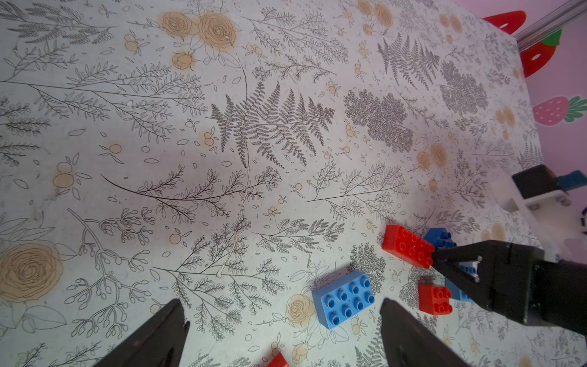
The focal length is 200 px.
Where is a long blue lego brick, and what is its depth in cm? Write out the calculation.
Pixel: (343, 297)
Opposite edges: (316, 313), (371, 286)
Apparent size = sqrt((371 - 316)**2 + (313 - 286)**2) = 61 px
True size ~ 6.6 cm
Depth = focal length * true size / apparent size = 200 * 6.6 / 61 = 21.6 cm
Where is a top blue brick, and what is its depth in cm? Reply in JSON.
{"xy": [439, 237], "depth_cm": 28.6}
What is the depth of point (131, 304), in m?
0.165
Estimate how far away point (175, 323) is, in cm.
8.3
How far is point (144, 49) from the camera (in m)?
0.201
